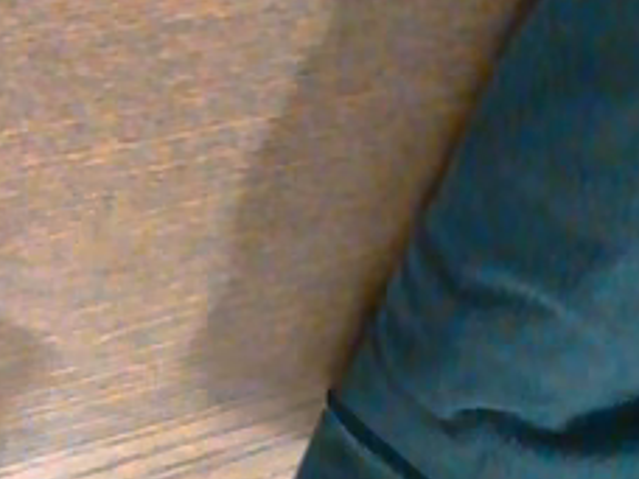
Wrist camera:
the surface at 553,253 depth value:
22.0 cm
the surface at 318,441 distance from lens:
24.8 cm
lens-to-surface at 133,158 distance:
25.3 cm
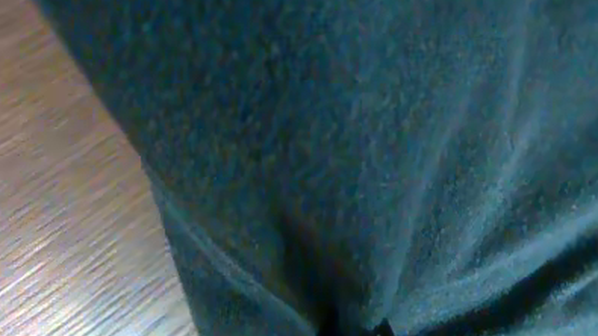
the surface at 94,194 depth value:
12.7 cm
the surface at 418,155 distance from lens:
13.6 cm
lens-to-surface at 11,306 distance:
13.0 cm
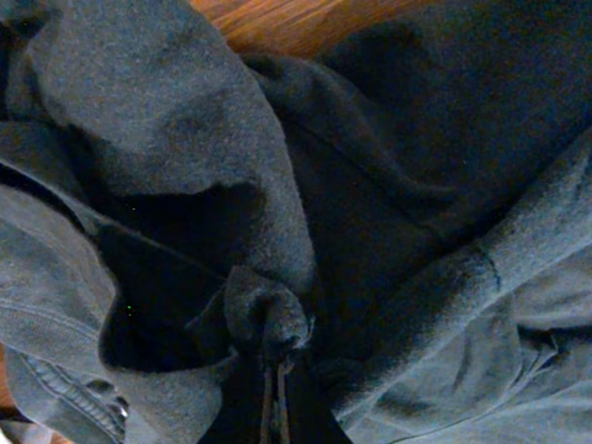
the surface at 160,196 depth value:
14.0 cm
the surface at 54,280 distance from lens:
15.9 cm
lens-to-surface at 326,162 distance:
15.7 cm
